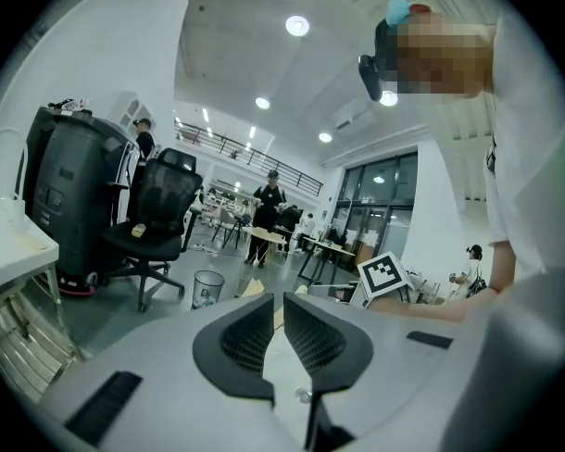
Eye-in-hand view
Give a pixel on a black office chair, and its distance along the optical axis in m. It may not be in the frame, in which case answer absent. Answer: (158, 220), 0.9 m
